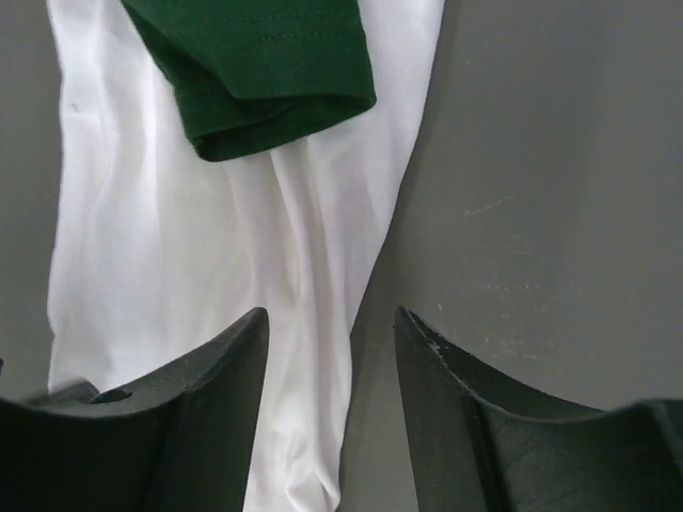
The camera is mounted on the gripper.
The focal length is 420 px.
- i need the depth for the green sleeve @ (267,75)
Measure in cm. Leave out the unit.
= 13.7
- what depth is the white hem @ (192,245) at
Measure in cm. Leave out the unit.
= 18.4
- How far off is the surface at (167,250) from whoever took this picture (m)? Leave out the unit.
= 0.187
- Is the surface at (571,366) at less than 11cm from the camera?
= no
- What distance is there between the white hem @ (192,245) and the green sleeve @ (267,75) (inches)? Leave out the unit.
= 3.3
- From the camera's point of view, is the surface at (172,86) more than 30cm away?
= no
